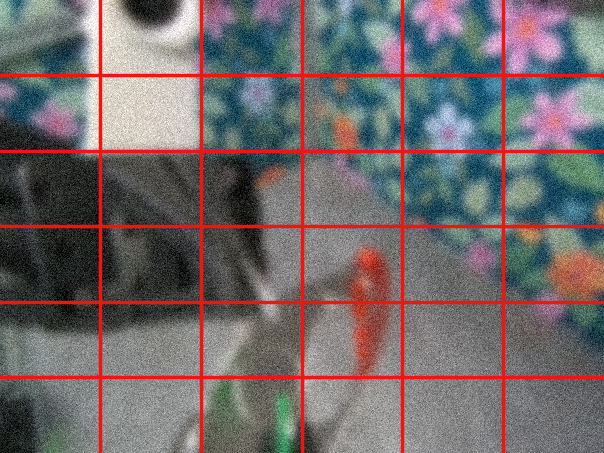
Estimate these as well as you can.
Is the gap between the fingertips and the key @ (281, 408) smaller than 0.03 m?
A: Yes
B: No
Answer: A: Yes
